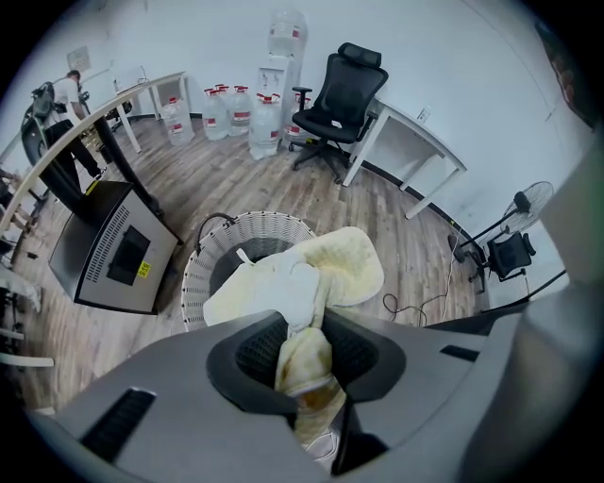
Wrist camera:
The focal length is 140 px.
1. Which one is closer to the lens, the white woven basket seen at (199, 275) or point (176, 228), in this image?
The closer one is the white woven basket seen at (199, 275).
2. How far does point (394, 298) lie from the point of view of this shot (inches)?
36.5 inches.
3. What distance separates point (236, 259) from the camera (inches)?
Point (236, 259) sits about 24.5 inches away.
